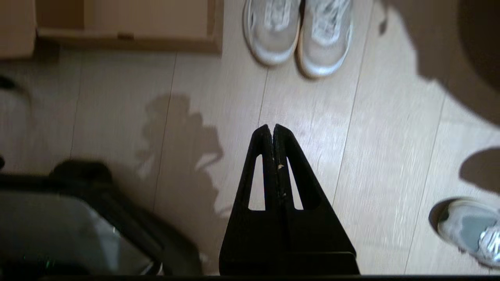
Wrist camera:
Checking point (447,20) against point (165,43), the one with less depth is point (165,43).
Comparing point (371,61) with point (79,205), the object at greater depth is point (371,61).
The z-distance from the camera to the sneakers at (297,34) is 51 centimeters.
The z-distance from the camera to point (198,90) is 56 centimeters.
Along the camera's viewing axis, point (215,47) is 50 centimeters out.
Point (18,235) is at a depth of 35 centimeters.
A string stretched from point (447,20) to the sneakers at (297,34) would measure 35 centimeters.
